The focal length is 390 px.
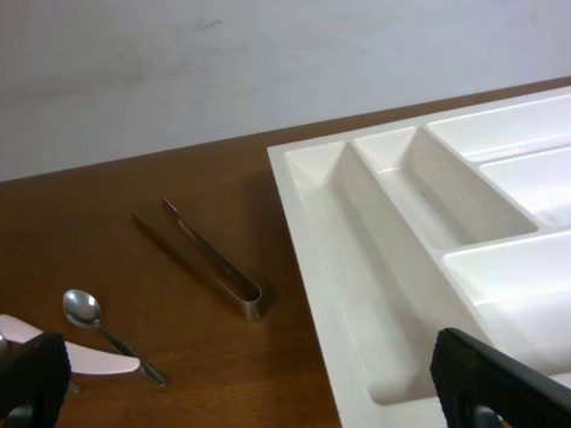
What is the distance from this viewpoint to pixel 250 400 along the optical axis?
257 mm

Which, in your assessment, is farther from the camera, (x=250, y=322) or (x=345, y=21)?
(x=345, y=21)

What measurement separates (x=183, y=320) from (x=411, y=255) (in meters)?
0.191

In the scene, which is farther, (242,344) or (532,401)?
(242,344)

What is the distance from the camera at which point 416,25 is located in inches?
21.69

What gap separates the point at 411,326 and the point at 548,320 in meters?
0.091

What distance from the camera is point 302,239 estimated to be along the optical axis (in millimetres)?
312

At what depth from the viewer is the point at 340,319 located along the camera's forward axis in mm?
244

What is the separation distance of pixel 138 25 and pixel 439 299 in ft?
1.609

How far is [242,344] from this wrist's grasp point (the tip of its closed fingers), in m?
0.211

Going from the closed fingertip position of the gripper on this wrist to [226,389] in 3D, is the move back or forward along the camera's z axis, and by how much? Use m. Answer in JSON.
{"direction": "forward", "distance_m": 0.170}

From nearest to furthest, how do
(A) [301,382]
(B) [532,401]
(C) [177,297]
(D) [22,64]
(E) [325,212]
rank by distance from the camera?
(B) [532,401]
(A) [301,382]
(C) [177,297]
(E) [325,212]
(D) [22,64]

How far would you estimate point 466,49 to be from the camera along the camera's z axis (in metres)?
0.579

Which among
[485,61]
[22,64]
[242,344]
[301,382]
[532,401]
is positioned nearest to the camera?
[532,401]

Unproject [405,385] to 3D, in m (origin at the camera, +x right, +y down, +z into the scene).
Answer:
(0.076, 0.111, 0.254)

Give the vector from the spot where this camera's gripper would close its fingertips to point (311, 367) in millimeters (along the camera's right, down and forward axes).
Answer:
(26, 74, 177)

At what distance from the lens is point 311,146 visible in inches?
17.29

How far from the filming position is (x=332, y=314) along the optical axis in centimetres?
24.8

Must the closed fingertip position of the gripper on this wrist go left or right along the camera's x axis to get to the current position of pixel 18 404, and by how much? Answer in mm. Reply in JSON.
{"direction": "left", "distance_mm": 44}

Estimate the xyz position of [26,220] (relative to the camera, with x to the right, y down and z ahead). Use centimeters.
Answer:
(-34.9, 0.9, 49.1)

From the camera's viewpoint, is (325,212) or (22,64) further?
(22,64)

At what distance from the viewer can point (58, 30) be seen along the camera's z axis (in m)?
0.490

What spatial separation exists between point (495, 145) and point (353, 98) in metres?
0.216

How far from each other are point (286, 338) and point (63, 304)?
0.653 ft

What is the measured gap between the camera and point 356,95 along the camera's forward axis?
1.958ft

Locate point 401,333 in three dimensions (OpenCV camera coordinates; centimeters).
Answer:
(8.3, 8.7, 28.6)

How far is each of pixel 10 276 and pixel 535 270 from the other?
0.493m
